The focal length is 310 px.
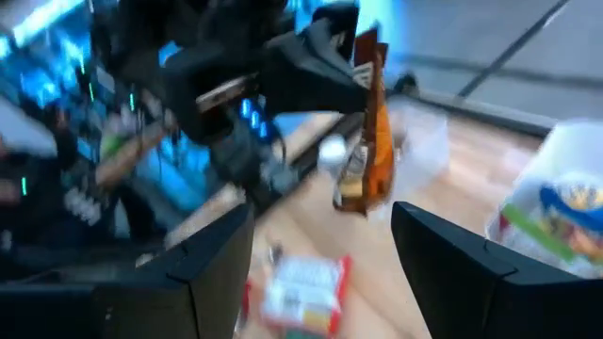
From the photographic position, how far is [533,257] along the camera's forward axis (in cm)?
27.6

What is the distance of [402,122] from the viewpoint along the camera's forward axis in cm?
63.3

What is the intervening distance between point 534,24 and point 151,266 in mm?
2611

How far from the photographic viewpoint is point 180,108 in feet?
0.604

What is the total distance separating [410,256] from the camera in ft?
0.302

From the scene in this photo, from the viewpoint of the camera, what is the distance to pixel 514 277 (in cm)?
5.8

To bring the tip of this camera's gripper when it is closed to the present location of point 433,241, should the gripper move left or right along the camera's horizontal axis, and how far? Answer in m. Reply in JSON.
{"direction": "right", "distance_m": 0.024}

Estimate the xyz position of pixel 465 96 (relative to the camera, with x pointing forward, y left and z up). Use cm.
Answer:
(181.8, -99.3, 42.2)

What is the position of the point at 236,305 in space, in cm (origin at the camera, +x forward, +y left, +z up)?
(8.7, 1.8, -3.9)

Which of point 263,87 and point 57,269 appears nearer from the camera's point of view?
point 263,87

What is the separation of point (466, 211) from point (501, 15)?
2420mm

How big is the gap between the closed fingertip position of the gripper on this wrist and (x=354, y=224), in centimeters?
42.9

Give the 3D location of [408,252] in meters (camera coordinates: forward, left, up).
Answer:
(0.093, -0.033, -0.026)

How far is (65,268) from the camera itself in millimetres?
490

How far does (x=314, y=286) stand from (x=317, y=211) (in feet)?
0.566

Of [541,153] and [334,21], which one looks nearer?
[334,21]

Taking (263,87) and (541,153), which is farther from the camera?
(541,153)

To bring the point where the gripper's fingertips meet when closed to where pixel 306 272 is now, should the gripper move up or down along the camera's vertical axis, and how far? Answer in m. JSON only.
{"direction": "down", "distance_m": 0.140}

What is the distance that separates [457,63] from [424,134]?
1823mm

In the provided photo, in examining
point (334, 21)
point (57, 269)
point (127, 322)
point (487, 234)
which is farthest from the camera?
point (57, 269)

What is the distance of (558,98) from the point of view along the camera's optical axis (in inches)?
58.98

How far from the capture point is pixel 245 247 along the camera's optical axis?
9.3 cm

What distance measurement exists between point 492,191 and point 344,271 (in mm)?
243

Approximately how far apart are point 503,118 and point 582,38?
5.970ft

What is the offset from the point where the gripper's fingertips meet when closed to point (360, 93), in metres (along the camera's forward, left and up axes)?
(0.089, -0.029, 0.066)

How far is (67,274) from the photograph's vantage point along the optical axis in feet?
1.613

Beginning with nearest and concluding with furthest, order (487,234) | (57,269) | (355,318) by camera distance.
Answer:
(487,234) → (355,318) → (57,269)
